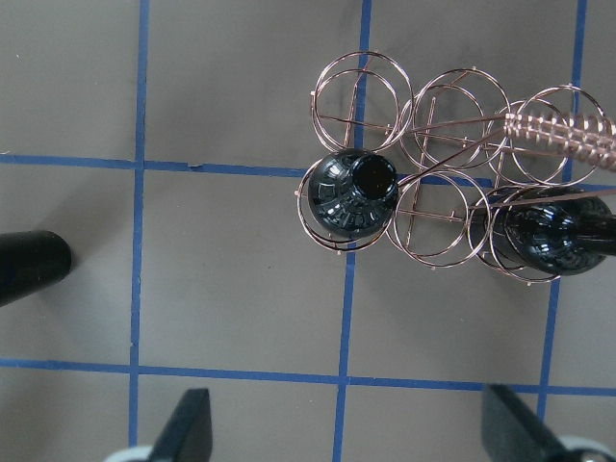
Prompt: From where this photo was taken, how far away is pixel [266, 375]?
Response: I'd say 20.6 inches.

Prompt: Identify whichever of pixel [327, 425] and pixel [346, 184] lies farther from the camera.
Response: My answer is pixel [327, 425].

Prompt: camera to pixel [527, 361] distance pls
Response: Depth: 20.5 inches.

Prompt: Say the depth of pixel [127, 131].
Response: Approximately 19.5 inches.

Prompt: Estimate the distance from the camera to pixel [367, 312].
Response: 20.3 inches.

Prompt: What depth would a depth sensor at the camera report for pixel [230, 154]?
Response: Maybe 19.6 inches.

Prompt: Pixel [327, 425] to pixel [127, 131], how far?
Response: Somewhere around 16.2 inches.

Prompt: Now find how far pixel [266, 375] is from pixel [230, 154].
Response: About 10.2 inches apart.

